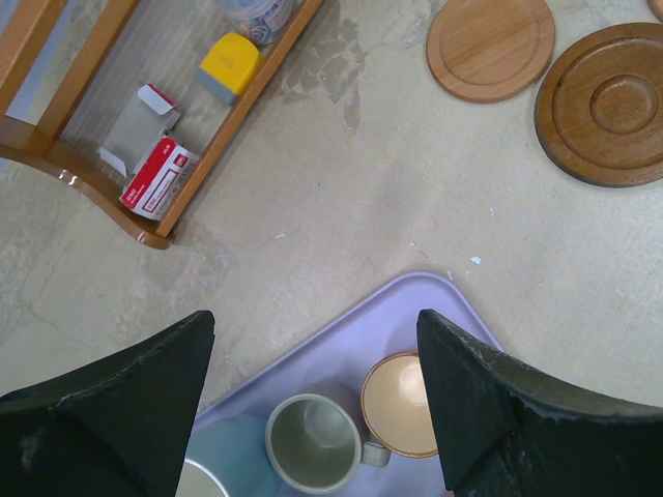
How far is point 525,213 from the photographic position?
28.9 centimetres

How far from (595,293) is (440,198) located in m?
0.125

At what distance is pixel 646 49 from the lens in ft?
0.868

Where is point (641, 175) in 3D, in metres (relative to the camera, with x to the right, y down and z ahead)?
(0.201, -0.050, 0.262)

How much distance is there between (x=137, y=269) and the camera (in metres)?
0.378

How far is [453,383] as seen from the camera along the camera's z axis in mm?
105

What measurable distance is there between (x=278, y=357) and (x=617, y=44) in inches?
13.29

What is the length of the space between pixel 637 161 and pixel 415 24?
0.189 m

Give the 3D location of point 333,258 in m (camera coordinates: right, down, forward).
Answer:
(-0.003, 0.005, 0.327)

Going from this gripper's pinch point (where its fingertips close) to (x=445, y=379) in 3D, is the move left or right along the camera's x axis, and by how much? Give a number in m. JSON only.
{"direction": "right", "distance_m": 0.039}

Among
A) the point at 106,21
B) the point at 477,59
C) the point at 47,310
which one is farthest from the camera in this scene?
the point at 47,310

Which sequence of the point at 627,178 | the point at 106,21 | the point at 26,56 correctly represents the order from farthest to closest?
the point at 106,21 → the point at 627,178 → the point at 26,56

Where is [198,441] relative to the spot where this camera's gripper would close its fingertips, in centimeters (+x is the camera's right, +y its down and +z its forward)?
(-8.1, 9.8, 11.0)

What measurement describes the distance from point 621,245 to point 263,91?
301 millimetres

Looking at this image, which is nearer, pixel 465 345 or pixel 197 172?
pixel 465 345

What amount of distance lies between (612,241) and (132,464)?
30.4 cm

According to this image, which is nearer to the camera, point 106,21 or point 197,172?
point 197,172

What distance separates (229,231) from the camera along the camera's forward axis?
35.3cm

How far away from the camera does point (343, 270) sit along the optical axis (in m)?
0.324

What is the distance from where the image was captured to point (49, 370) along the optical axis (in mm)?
402

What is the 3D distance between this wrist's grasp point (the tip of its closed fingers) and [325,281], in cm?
17.9

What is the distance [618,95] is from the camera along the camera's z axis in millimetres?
271

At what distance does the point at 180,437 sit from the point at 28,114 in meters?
0.459

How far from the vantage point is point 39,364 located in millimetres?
406

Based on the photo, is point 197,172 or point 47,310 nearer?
point 197,172

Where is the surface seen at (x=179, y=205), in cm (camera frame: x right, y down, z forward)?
(-13.2, -3.9, 33.8)

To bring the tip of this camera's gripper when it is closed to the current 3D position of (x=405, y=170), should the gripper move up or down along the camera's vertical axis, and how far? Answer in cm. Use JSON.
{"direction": "up", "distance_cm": 8.8}
